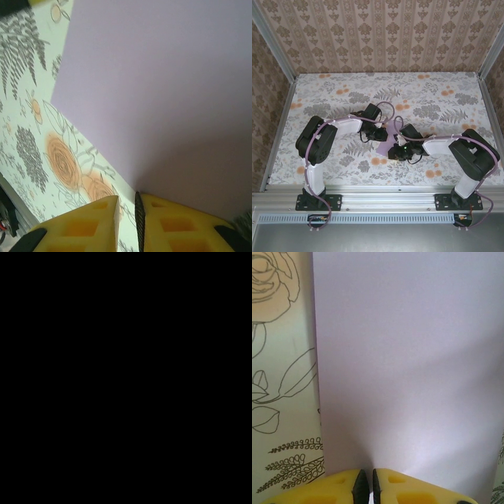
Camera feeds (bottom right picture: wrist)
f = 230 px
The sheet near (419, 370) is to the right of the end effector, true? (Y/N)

Y

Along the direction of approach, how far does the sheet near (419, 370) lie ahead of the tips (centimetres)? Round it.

The remaining forward travel before the fingers are even with the sheet near (419, 370) is 2 centimetres.

